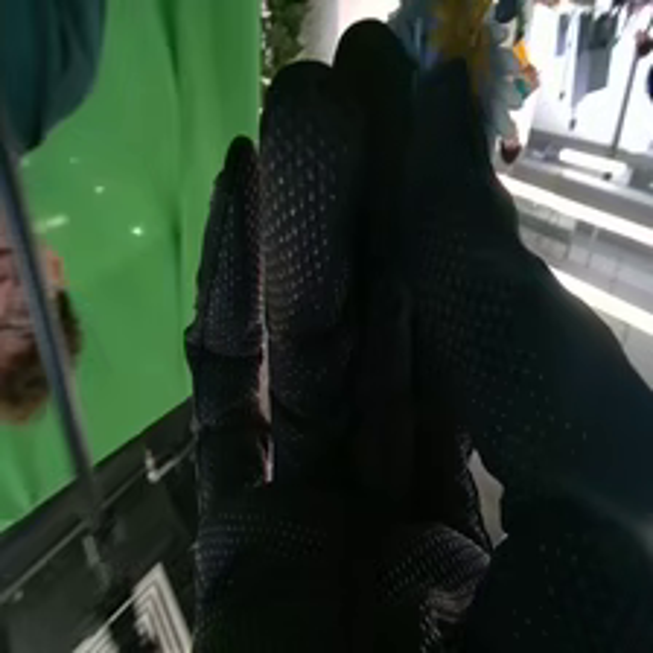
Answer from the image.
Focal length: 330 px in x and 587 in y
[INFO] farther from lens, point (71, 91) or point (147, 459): Point (147, 459)
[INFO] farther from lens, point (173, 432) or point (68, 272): Point (173, 432)
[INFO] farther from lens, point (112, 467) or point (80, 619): Point (112, 467)
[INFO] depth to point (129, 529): 2.09 meters
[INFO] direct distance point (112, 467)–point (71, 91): 2.06 meters
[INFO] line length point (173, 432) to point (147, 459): 0.22 meters
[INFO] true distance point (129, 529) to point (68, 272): 1.41 meters
